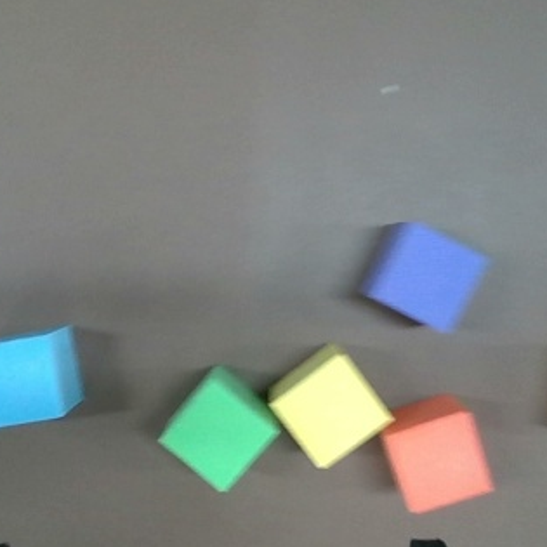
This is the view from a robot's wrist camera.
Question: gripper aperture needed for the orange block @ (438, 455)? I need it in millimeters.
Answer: Just about 69 mm.

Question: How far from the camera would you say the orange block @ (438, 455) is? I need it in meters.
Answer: I'd say 0.487 m.

